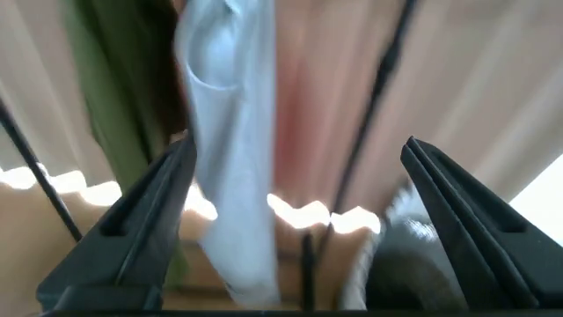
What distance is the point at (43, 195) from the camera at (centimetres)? around 99.6 cm
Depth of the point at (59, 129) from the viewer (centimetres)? around 96.1 cm
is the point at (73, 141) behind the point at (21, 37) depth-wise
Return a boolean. true
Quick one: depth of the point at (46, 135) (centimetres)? around 95.8 cm
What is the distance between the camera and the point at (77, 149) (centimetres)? around 104.2 cm
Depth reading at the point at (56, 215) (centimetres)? around 94.8 cm
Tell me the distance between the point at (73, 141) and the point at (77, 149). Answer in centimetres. around 4.0 cm
